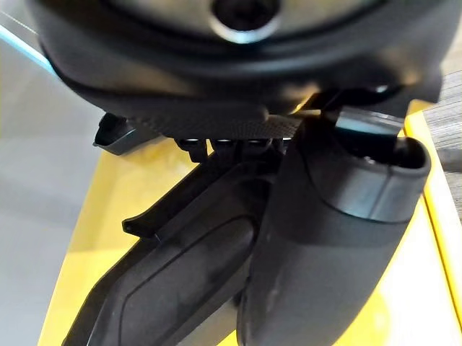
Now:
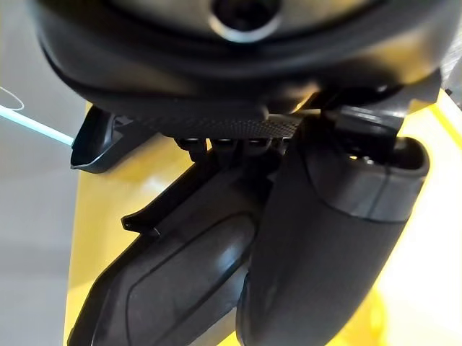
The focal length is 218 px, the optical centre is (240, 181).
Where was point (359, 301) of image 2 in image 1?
on the gripper
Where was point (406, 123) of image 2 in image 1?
hidden
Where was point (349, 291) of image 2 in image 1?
on the gripper
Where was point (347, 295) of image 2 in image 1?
on the gripper
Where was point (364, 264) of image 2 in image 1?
on the gripper
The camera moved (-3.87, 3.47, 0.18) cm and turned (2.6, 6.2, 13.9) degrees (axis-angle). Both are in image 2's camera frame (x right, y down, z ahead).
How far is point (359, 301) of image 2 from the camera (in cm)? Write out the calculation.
Same point in image 1: it moves with the camera, so can't triangulate
Depth ≈ 6.7 cm
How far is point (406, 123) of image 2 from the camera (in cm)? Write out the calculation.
Same point in image 1: hidden, so can't triangulate
Depth ≈ 17.5 cm
